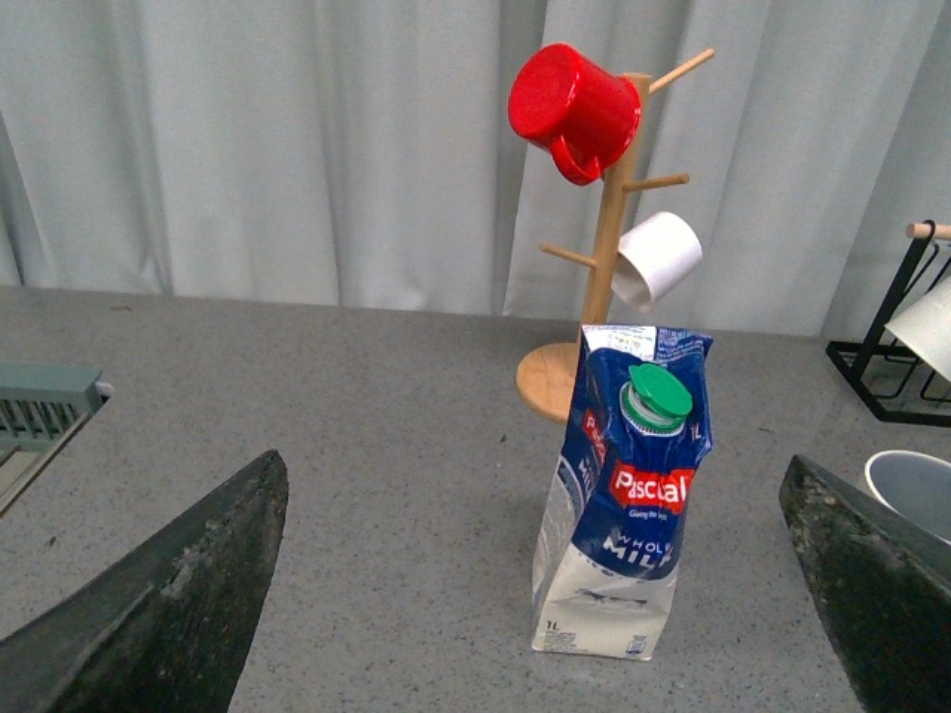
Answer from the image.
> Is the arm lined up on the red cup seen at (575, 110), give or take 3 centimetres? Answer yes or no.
No.
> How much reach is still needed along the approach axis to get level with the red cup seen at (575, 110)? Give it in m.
0.347 metres ahead.
